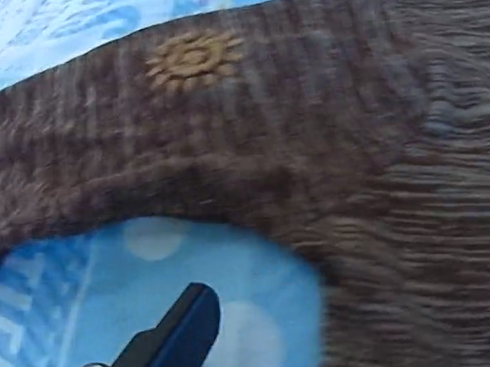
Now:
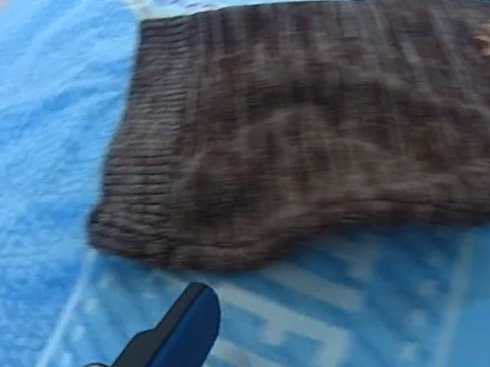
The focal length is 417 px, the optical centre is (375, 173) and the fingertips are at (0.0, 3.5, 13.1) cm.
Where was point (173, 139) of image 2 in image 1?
out of view
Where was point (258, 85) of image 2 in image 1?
out of view
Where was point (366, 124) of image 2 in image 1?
[46, 168]
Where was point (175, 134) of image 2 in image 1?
out of view
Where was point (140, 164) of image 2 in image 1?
out of view
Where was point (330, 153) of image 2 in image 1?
[18, 198]
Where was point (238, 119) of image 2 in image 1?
out of view
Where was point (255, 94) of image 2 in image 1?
out of view
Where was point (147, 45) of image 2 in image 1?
out of view
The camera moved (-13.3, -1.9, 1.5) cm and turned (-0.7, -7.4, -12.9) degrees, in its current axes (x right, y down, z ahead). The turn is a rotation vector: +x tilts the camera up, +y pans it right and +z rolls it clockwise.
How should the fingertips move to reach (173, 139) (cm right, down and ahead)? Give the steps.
In image 1: out of view, so can't triangulate
Depth ≈ 14.7 cm
Right of the camera ≈ -7.8 cm
Down from the camera ≈ -1.3 cm
Offset = (right, down, depth) − fingertips = (-7.8, -1.3, 14.7) − (0.0, 3.5, 13.1) = (-7.8, -4.8, 1.6) cm
Between the fingers? no
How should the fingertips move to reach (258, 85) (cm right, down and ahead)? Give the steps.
In image 1: out of view, so can't triangulate
Depth ≈ 16.6 cm
Right of the camera ≈ -4.9 cm
Down from the camera ≈ -3.7 cm
Offset = (right, down, depth) − fingertips = (-4.9, -3.7, 16.6) − (0.0, 3.5, 13.1) = (-4.9, -7.2, 3.5) cm
Between the fingers? no
